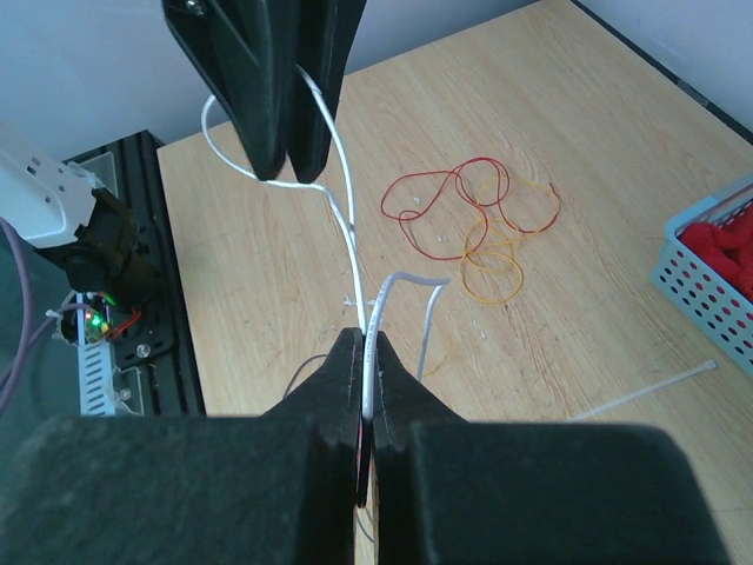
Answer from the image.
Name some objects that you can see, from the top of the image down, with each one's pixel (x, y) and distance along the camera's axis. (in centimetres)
1. red cloth: [727, 251]; 44.9 cm
2. light blue plastic basket: [721, 312]; 40.2 cm

